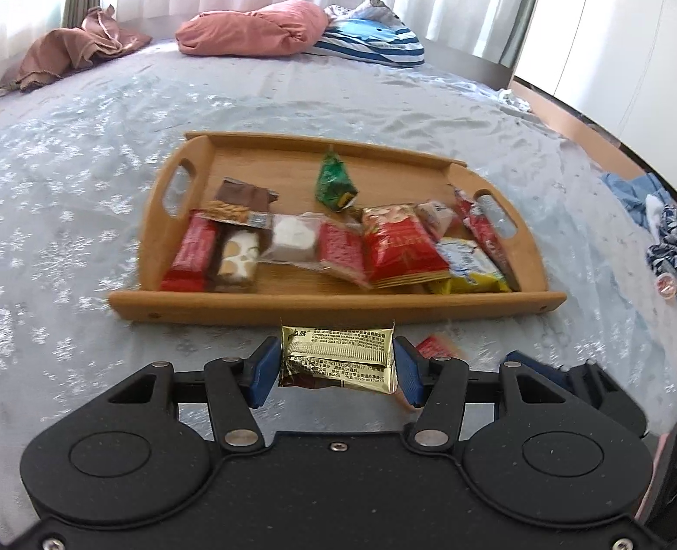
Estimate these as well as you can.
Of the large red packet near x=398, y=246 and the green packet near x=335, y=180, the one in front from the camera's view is the large red packet.
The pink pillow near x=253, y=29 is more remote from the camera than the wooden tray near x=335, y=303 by 56.4 centimetres.
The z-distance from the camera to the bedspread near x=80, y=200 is 23.7 centimetres.
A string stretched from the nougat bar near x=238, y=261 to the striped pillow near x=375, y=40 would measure 121.1 centimetres.
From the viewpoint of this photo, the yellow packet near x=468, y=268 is 24.8 centimetres away.
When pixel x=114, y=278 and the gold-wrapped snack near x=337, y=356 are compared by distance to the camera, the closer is the gold-wrapped snack near x=337, y=356.
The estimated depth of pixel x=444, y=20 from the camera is 118.8 centimetres.
